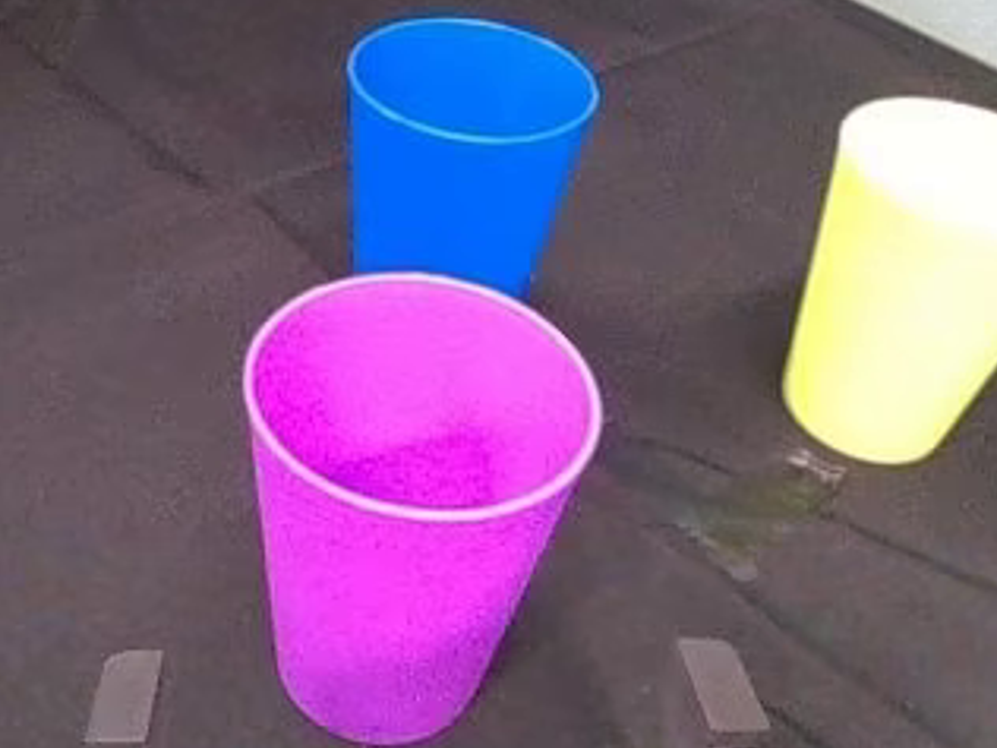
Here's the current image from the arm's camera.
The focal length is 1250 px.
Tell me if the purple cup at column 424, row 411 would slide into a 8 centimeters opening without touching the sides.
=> Yes.
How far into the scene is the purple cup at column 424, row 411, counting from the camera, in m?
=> 0.265 meters.
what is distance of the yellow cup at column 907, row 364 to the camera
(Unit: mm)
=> 310 millimeters.
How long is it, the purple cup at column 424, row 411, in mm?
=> 90 millimeters.
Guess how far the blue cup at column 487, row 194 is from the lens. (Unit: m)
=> 0.301 meters.
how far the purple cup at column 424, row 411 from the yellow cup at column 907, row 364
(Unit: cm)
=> 13.3 centimeters.
